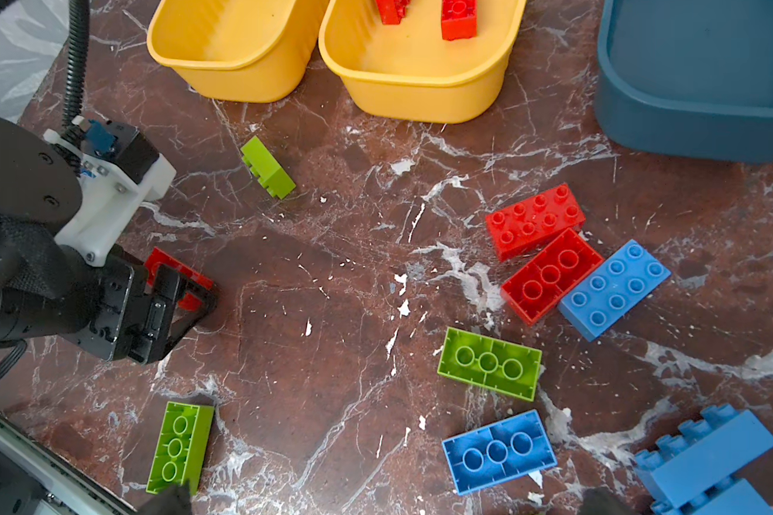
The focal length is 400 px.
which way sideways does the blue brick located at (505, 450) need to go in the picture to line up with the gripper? left
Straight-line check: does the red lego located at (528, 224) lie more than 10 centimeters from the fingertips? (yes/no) Yes.
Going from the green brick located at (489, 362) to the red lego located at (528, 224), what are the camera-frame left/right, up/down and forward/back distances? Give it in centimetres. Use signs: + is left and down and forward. (-3.3, -9.2, +1.5)
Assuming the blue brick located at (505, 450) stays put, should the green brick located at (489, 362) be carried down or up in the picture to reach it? down
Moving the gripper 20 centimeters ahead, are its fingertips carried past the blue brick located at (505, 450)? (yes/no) Yes.
